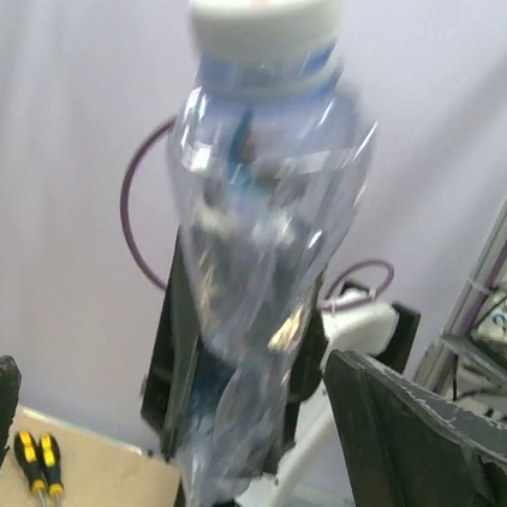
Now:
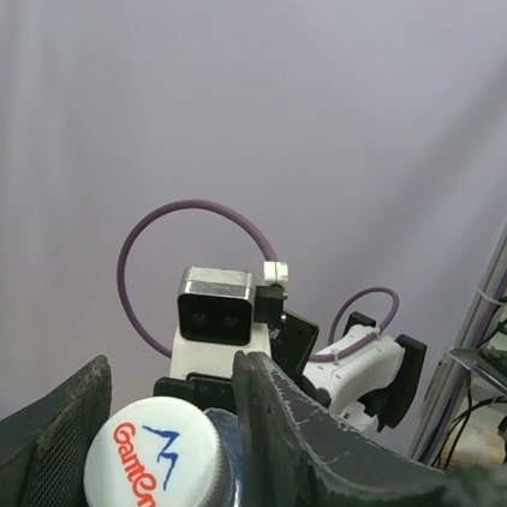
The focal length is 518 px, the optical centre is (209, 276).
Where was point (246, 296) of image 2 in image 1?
moved
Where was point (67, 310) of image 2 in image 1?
[58, 279]
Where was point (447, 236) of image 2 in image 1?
[441, 223]
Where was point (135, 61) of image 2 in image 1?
[144, 30]
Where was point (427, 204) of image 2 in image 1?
[423, 191]
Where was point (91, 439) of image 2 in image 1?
on the gripper
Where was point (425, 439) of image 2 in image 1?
hidden
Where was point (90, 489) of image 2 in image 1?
moved
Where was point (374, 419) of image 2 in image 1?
hidden
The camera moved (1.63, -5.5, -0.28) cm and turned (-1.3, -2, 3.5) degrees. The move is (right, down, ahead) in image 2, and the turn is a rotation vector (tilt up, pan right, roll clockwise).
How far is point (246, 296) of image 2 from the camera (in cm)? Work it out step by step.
Match in image 1: it moved, so can't triangulate
Depth ≈ 28.1 cm
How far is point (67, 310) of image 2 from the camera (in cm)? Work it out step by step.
Match in image 1: (58, 279)
Lens distortion: small
With the camera's turn undone = (58, 279) rotated by (1.3, 2, -3.5) degrees = (78, 276)
Disparity in y = 276 − 310 = -34 px
Pixels from centre = 276 − 276 = 0 px
Depth = (focal length × move down − pixels from centre × move ahead) ÷ disparity = (518 × (-5.5) − 0 × (-0.28)) ÷ (-34) = (-2849 − 0) ÷ (-34) = -2849 ÷ (-34) = 83.8 cm
